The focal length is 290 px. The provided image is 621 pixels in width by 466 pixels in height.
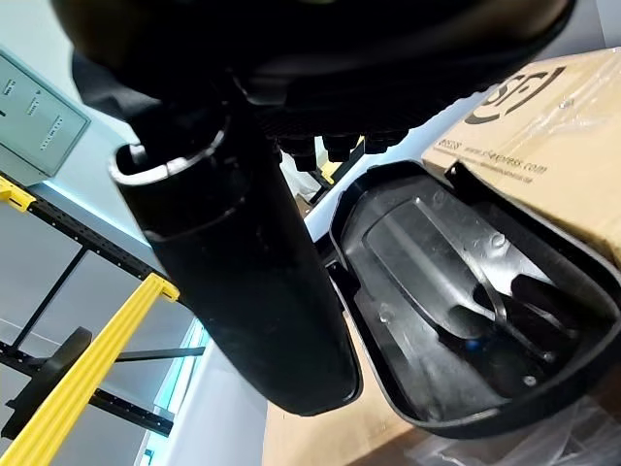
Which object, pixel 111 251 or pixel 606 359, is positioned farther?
pixel 111 251

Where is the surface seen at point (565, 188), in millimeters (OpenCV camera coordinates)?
(139, -28, 158)

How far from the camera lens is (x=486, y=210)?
0.666ft

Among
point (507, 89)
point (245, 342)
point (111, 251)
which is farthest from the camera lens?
point (111, 251)

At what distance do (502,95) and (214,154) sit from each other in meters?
0.320

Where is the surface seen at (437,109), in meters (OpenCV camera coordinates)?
(0.028, -0.029, 0.063)

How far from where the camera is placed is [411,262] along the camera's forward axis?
24.2 centimetres

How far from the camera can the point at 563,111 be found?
197 mm

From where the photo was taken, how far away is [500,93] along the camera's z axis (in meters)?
0.278

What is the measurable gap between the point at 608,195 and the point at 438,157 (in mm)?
171

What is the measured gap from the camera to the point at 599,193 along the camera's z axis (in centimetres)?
14.0

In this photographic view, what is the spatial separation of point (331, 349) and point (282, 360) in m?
0.014

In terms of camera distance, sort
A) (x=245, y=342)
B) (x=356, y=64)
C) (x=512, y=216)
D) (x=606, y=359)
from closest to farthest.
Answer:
(x=356, y=64) < (x=245, y=342) < (x=606, y=359) < (x=512, y=216)

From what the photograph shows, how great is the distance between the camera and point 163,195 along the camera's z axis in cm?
5.2

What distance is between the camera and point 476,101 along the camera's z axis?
0.335 metres

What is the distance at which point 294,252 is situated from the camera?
6.7 cm

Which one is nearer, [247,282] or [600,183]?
[247,282]

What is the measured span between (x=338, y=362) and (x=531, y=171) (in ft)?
0.606

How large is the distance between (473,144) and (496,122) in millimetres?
23

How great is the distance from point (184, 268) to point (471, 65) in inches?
2.57

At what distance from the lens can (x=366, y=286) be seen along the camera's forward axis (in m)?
0.266

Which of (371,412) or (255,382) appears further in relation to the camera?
(371,412)

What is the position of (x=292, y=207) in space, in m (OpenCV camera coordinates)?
(-0.004, -0.008, 0.068)
